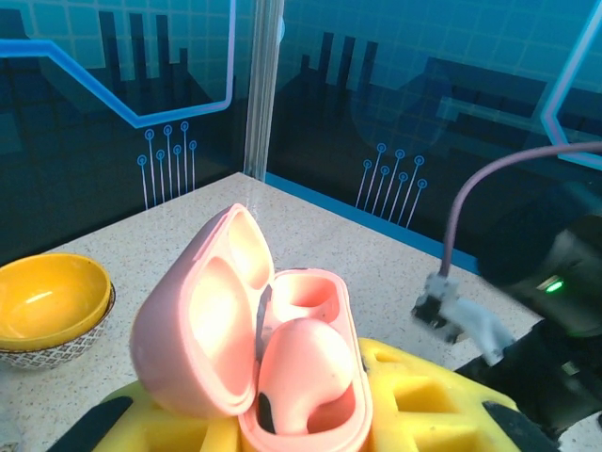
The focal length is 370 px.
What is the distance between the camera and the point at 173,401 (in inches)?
2.06

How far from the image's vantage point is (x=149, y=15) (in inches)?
19.94

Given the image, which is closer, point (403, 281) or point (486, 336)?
point (486, 336)

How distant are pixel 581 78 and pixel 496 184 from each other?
0.179m

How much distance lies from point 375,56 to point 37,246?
1.958 feet

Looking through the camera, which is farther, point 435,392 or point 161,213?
point 161,213

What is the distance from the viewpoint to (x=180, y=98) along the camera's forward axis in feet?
1.995

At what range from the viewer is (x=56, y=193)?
0.493m

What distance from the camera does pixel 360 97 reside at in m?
0.665

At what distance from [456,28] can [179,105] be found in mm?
454

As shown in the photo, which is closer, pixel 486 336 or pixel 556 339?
pixel 556 339

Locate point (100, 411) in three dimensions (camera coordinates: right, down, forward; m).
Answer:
(-0.034, 0.031, 0.061)

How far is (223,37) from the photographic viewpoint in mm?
634

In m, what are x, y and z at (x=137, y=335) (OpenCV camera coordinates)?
(-0.024, 0.016, 0.053)

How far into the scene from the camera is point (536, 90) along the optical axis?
0.522 m

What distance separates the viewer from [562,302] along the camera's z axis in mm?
185

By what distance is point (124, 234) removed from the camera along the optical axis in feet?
1.841

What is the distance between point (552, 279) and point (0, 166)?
0.545m

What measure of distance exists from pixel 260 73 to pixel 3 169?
0.466 metres

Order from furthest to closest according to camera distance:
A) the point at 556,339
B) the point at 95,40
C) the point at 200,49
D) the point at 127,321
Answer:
1. the point at 200,49
2. the point at 95,40
3. the point at 127,321
4. the point at 556,339

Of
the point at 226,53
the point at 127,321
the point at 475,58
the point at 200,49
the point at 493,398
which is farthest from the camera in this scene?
the point at 226,53

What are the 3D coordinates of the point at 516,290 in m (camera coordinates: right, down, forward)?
(0.112, 0.034, 0.189)

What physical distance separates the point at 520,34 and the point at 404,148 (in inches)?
9.13
